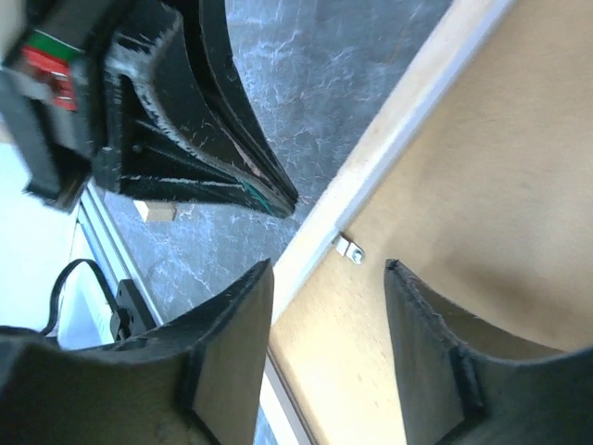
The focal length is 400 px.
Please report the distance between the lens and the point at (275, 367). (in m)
roughly 0.226 metres
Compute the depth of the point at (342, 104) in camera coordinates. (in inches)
roughly 8.2 inches
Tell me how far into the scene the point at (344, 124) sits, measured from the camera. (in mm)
roughly 206 millimetres
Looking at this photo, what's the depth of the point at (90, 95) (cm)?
roughly 10.4 centimetres
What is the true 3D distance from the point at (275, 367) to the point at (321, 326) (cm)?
roughly 4.4 centimetres
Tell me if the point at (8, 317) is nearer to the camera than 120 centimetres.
yes
